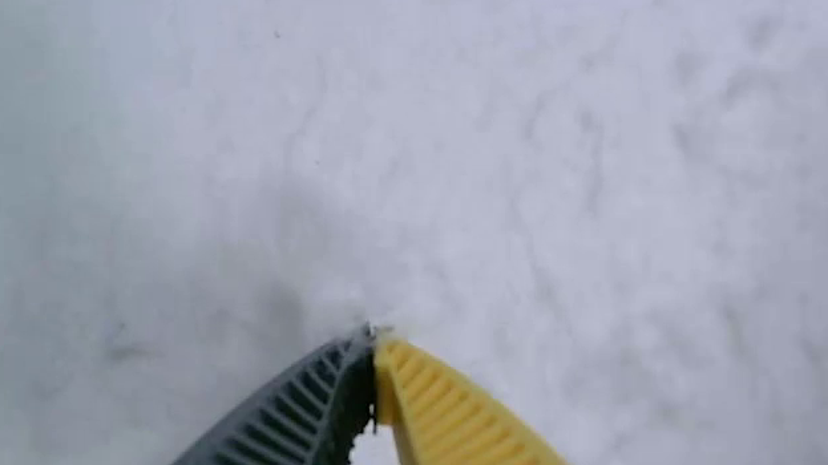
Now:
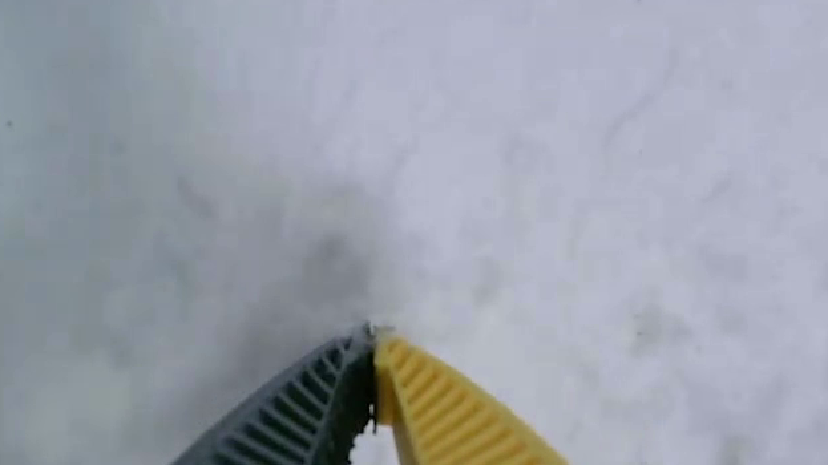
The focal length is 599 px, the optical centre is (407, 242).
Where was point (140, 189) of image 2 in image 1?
out of view
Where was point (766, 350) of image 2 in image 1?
[484, 299]
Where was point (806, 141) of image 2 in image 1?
[464, 113]
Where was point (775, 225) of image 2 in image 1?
[459, 191]
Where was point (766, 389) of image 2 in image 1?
[495, 333]
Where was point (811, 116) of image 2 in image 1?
[462, 91]
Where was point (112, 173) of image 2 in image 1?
out of view
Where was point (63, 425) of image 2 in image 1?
out of view
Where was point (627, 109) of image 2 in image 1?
[307, 132]
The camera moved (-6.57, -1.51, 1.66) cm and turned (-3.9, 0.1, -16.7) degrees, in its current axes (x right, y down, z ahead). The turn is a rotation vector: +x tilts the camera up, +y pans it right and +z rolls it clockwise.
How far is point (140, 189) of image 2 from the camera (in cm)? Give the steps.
Match in image 1: out of view, so can't triangulate
Depth ~ 13.7 cm
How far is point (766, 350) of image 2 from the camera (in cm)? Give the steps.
Match in image 1: (484, 299)
Lens distortion: small
With the camera's turn undone = (484, 299) rotated by (3.9, -0.1, 16.7) degrees = (469, 278)
Parallax in x = 469 - 766 = -297 px
Pixels from centre = 469 - 407 = 62 px
Depth = (focal length * move right - pixels from centre * move ahead) / parallax = (599 * (-6.57) - 62 * 1.66) / (-297) = (-3935.43 - 102.92) / (-297) = -4038.35 / (-297) = 13.6 cm
